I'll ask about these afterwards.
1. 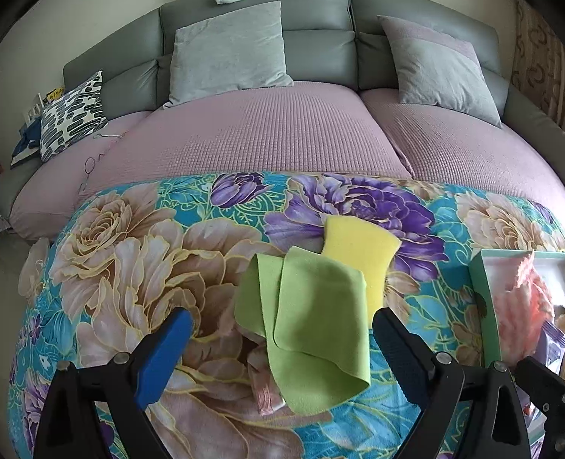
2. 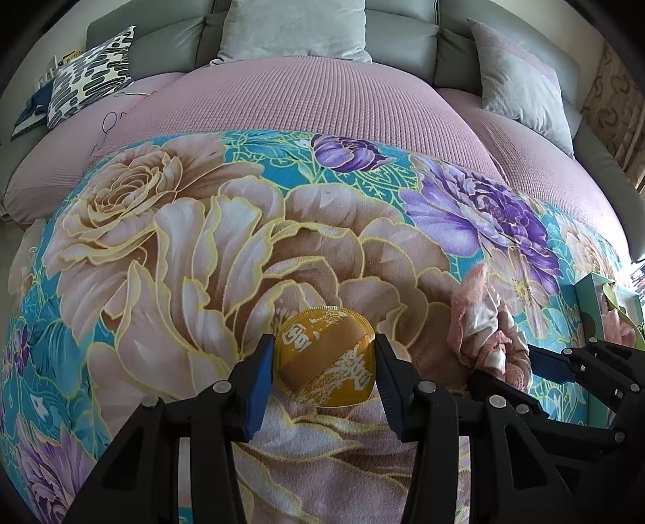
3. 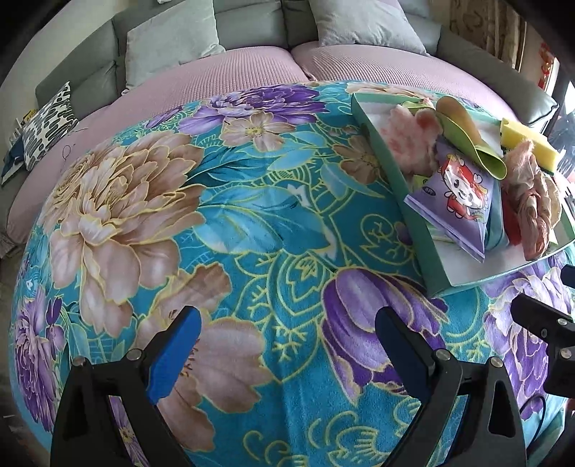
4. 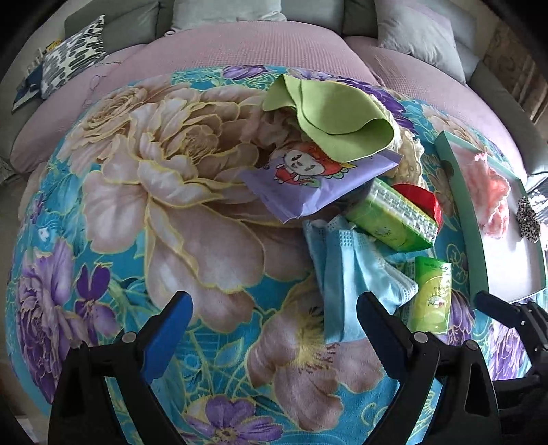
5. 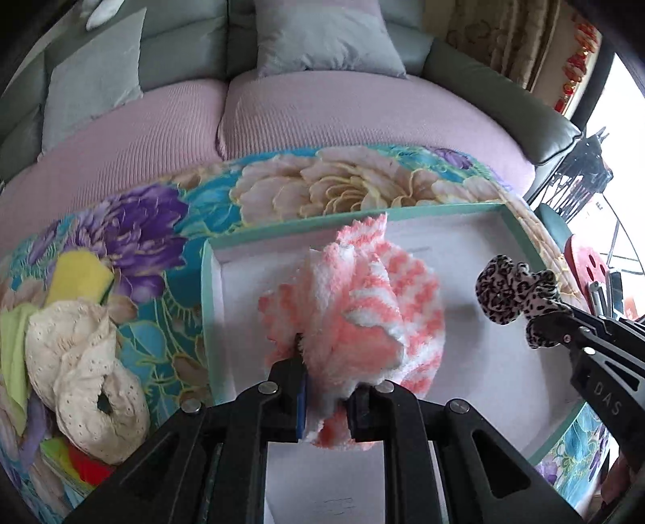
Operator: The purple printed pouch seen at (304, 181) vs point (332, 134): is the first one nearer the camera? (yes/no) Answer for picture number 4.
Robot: yes
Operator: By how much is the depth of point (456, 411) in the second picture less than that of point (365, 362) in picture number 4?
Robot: 6.6 cm
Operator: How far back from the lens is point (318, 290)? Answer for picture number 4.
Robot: approximately 14.9 cm
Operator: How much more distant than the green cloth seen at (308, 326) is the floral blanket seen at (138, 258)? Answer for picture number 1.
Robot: approximately 10.1 cm
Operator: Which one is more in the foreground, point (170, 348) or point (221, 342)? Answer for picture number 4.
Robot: point (170, 348)
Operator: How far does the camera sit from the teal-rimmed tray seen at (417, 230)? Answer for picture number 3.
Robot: approximately 13.5 cm
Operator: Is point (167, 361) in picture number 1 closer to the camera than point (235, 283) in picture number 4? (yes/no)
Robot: yes
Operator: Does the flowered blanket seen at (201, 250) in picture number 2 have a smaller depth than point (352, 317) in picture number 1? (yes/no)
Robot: no
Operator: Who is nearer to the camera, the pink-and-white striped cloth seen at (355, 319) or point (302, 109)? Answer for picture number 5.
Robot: the pink-and-white striped cloth seen at (355, 319)
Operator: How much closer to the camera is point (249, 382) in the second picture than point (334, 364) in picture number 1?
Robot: 3.7 cm
